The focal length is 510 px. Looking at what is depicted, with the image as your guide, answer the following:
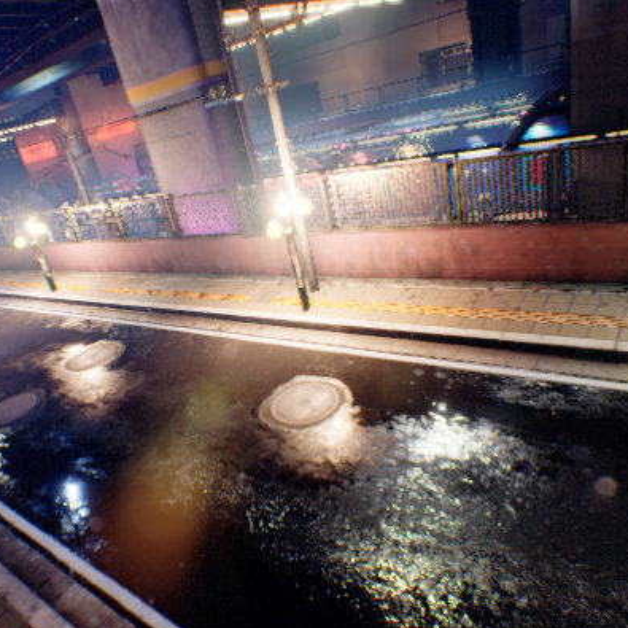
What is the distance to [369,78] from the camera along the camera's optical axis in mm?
53644

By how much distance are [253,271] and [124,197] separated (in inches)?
767

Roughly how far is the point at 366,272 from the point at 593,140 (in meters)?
11.4

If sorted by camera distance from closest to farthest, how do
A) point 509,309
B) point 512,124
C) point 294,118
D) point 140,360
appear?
point 509,309
point 140,360
point 512,124
point 294,118

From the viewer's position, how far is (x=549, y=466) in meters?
5.88

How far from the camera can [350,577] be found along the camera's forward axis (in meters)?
4.98

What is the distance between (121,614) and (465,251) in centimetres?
789

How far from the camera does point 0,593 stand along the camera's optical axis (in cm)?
512

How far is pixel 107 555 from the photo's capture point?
5661 millimetres

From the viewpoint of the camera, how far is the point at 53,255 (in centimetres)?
1773

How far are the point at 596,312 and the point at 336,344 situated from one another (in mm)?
3940

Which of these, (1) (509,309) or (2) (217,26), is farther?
(2) (217,26)

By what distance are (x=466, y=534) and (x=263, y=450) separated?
277cm

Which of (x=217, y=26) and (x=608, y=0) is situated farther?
(x=608, y=0)

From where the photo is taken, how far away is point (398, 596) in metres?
4.74

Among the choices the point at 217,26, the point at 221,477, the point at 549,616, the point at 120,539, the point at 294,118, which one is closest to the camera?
the point at 549,616

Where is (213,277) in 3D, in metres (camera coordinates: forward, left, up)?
(13.42, 2.75, 0.97)

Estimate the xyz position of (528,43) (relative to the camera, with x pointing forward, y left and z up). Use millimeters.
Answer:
(45947, -17585, 22704)

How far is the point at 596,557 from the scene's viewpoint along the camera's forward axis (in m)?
4.84

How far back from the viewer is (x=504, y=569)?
4847 mm

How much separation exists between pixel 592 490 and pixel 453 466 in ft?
4.30

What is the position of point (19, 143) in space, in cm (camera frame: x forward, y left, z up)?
(4774, 2972, 1714)

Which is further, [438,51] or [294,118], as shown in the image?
[294,118]
